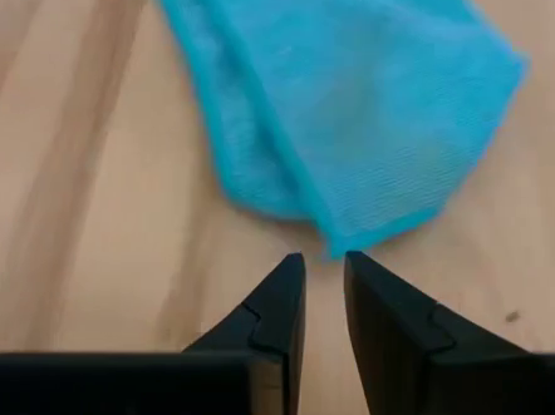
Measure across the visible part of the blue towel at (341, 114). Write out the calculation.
Actual span: about 13.2 cm
Opposite edges: (205, 114), (502, 114)
Span in pixels = 502 - 205 = 297 px
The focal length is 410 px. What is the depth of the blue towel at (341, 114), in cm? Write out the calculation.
Distance from the camera = focal length * actual span / span in pixels = 410 * 13.2 / 297 = 18.2 cm
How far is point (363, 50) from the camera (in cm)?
18.7
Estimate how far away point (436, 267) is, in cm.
15.8
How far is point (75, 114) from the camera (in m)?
0.17
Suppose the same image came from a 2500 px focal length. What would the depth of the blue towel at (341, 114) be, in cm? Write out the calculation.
Distance from the camera = focal length * actual span / span in pixels = 2500 * 13.2 / 297 = 111.1 cm
